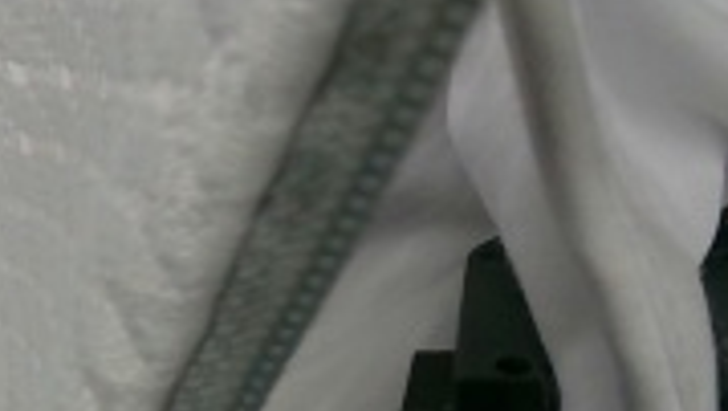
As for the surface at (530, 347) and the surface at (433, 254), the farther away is the surface at (433, 254).
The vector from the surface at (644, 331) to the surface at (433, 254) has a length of 4.2 cm.
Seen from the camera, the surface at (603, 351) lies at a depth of 7.4 cm.
